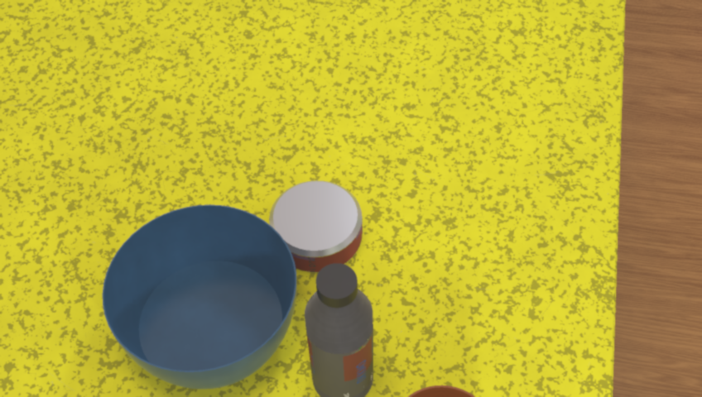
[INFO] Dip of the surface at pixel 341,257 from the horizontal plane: 90°
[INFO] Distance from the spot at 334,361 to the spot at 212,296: 6.8 inches
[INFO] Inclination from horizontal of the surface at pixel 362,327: 68°
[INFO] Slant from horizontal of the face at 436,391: 88°
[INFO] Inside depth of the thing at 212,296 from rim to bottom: 2.6 inches
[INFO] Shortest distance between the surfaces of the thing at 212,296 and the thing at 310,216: 0.5 inches
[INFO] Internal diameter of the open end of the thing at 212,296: 6.2 inches
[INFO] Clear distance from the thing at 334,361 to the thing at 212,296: 0.9 inches
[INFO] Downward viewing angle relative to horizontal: 54°
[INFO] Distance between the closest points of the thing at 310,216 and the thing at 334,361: 3.1 inches
